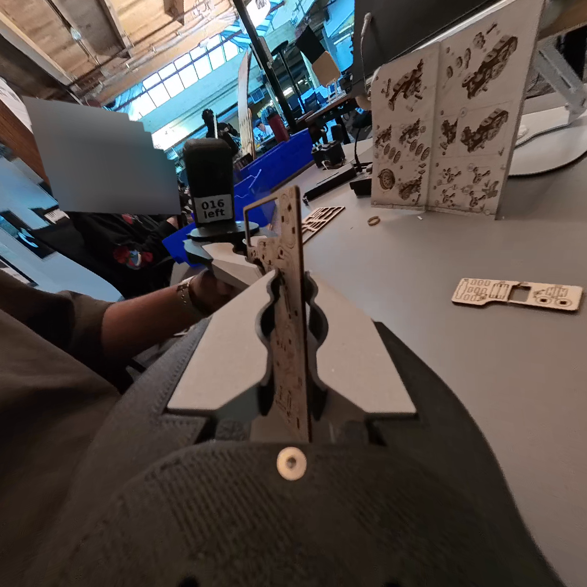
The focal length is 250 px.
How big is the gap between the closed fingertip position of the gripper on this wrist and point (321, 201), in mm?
463

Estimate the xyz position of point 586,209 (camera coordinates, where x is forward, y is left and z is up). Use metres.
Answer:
(0.205, -0.243, 0.070)

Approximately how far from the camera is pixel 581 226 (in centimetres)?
19.6

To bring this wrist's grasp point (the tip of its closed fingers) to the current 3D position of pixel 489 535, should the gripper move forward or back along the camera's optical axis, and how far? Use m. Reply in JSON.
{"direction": "back", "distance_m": 0.111}

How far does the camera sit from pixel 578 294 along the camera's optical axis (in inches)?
6.22

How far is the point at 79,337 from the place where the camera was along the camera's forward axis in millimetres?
343

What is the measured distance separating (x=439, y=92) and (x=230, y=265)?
28.8 centimetres

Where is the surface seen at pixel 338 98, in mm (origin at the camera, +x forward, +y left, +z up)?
(2297, -423, 1815)

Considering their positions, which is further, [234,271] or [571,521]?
[234,271]

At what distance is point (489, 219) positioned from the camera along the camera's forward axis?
25.3 centimetres

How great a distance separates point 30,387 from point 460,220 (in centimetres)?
47.3

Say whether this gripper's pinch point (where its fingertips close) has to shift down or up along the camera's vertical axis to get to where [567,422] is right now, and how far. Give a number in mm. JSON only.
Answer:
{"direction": "down", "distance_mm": 78}

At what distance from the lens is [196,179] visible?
0.242 m

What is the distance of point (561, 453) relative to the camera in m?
0.116

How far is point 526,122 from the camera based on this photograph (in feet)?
1.129

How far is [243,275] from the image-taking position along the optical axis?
0.180 metres

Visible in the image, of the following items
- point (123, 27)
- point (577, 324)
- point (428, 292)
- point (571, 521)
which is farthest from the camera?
point (123, 27)

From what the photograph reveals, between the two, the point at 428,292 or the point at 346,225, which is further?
the point at 346,225

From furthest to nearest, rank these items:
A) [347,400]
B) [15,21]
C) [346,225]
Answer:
[15,21]
[346,225]
[347,400]

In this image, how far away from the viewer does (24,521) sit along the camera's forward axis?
183mm

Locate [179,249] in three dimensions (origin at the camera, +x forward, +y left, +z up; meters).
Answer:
(0.657, 0.303, 0.117)

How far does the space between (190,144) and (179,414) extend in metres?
0.238

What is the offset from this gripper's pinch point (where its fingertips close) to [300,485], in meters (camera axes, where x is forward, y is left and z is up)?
(-0.106, -0.001, -0.051)

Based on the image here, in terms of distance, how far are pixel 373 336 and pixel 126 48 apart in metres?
6.629

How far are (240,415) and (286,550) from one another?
0.106 feet

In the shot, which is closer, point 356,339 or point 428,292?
point 356,339

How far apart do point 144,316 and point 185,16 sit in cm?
696.9
